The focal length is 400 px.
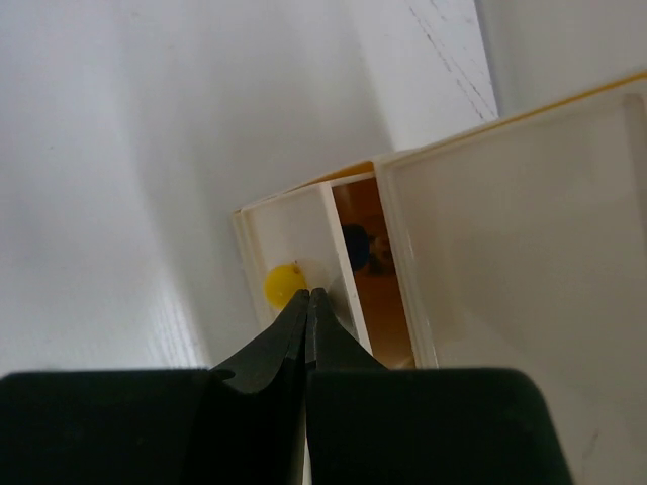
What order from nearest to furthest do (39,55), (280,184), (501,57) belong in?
(39,55) → (280,184) → (501,57)

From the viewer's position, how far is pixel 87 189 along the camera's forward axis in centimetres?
23.0

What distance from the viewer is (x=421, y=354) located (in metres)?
0.142

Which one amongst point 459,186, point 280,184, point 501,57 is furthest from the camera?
point 501,57

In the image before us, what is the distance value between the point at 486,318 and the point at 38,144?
243mm

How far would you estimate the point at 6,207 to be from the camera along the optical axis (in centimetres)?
21.0

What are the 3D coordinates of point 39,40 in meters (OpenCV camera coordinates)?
(-0.160, -0.115, 0.222)

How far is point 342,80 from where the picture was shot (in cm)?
32.9

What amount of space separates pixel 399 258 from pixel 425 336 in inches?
1.15

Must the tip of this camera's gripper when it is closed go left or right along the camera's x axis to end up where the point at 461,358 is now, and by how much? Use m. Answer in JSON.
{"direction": "right", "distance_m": 0.050}

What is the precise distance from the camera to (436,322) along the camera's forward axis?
0.136 meters

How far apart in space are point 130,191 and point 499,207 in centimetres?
21.5

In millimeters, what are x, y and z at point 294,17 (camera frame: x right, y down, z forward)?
(-24, -177, 308)

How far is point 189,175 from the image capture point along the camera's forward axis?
26.1cm

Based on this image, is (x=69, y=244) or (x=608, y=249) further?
(x=69, y=244)

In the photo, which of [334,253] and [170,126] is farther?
[170,126]

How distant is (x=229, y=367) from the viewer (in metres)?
0.078

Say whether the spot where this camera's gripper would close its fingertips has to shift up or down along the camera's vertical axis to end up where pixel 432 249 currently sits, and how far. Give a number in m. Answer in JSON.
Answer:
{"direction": "up", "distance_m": 0.018}

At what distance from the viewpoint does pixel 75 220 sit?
8.91 inches

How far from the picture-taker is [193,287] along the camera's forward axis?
10.24 inches

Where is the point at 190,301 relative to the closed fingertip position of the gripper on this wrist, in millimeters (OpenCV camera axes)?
(-82, 17, 109)

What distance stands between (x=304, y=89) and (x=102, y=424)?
0.310 metres

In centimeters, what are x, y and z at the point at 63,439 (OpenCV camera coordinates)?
(-2.0, 1.5, 3.0)

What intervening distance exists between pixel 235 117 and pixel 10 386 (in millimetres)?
268

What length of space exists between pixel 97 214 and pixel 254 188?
0.101 metres

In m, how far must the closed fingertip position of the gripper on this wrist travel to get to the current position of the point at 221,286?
0.137

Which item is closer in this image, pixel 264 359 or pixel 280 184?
pixel 264 359
